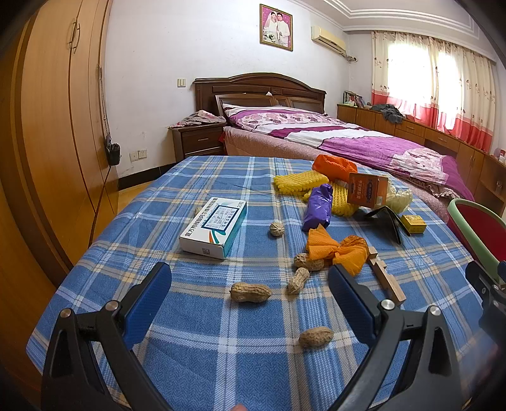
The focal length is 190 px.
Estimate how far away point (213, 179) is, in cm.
35.9
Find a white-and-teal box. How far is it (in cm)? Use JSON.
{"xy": [209, 234], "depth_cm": 19.0}
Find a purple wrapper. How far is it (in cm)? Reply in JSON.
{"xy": [318, 211], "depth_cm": 22.0}
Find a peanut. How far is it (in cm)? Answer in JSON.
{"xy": [241, 291], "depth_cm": 13.9}
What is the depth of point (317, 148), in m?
1.025
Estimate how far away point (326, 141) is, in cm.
101.2
